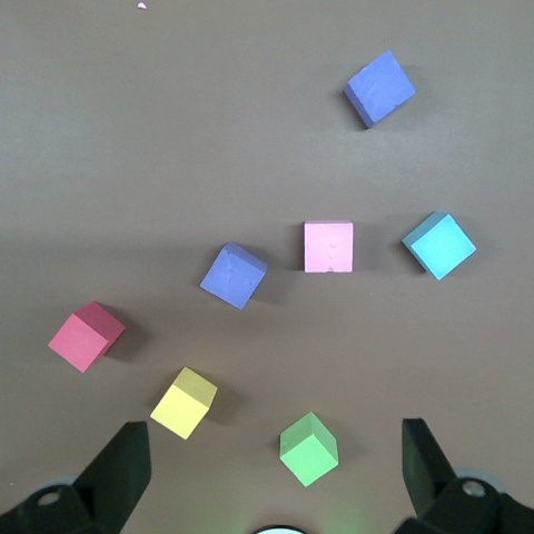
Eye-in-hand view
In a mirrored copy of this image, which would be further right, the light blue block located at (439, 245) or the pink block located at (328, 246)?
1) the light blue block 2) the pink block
2
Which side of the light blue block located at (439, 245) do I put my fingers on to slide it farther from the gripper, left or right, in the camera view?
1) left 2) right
1
